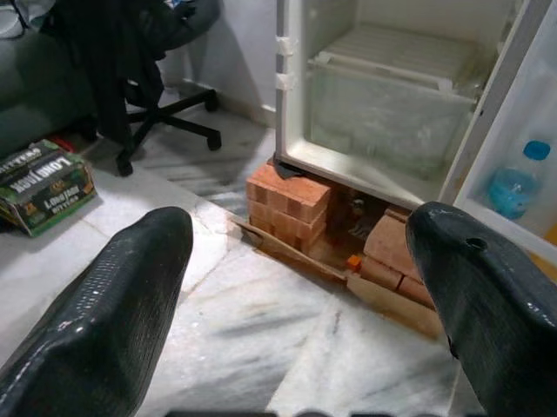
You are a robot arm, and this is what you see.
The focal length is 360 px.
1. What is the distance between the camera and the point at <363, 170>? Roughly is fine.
849 mm from the camera.
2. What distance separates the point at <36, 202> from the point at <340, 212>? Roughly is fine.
It's about 840 mm.
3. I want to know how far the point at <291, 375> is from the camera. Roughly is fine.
Roughly 745 mm from the viewpoint.
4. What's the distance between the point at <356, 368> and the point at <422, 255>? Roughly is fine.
That's roughly 753 mm.
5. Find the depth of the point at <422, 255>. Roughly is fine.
I'd estimate 90 mm.
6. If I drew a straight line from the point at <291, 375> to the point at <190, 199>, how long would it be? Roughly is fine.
About 618 mm apart.
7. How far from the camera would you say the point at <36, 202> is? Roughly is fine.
960 mm, roughly.
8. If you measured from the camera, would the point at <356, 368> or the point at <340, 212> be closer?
Pretty sure it's the point at <356, 368>.
